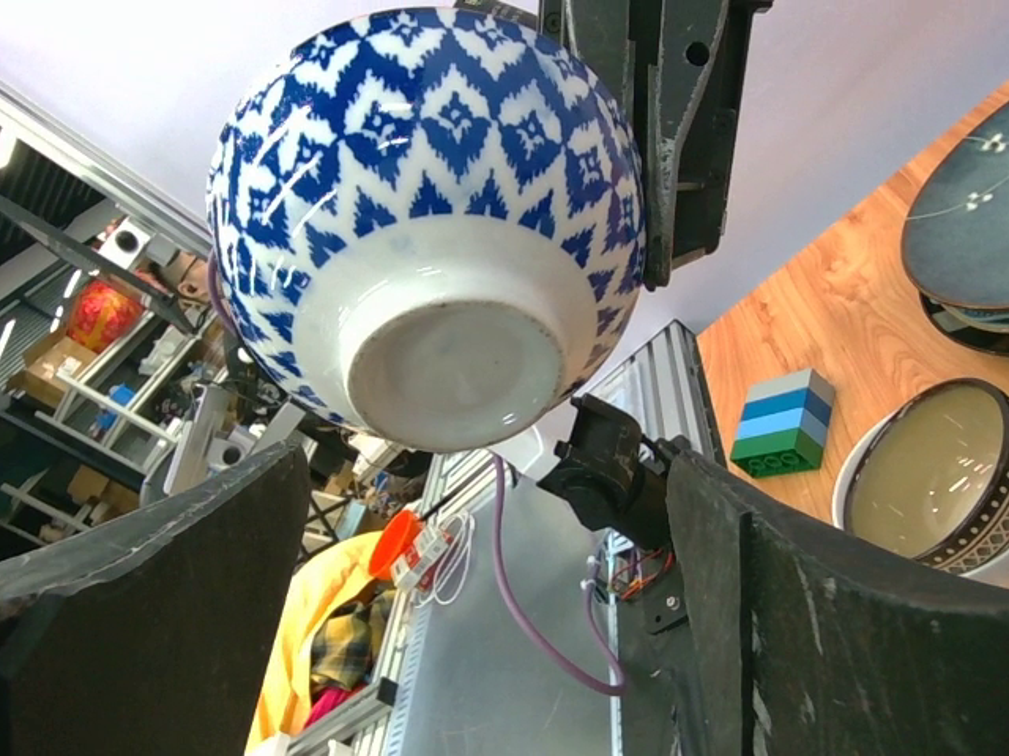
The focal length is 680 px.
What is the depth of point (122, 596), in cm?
7.8
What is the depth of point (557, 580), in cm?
71.0
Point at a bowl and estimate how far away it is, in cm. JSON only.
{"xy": [429, 205], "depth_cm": 13.3}
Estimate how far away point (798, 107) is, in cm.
67.4
